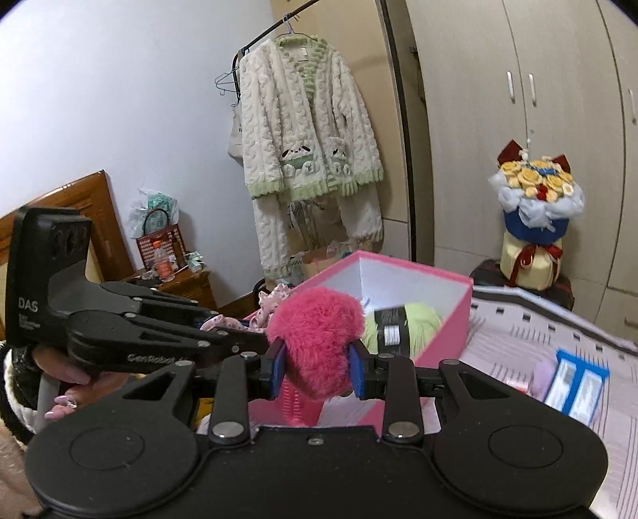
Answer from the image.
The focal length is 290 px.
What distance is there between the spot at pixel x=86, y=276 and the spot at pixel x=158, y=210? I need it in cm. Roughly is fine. 46
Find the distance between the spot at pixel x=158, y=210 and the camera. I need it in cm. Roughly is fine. 122
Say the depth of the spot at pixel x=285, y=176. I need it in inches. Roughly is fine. 39
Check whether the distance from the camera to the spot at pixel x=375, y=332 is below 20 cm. No.
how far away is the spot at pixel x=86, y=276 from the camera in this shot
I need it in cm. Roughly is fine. 103
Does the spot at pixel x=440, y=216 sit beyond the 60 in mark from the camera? No.
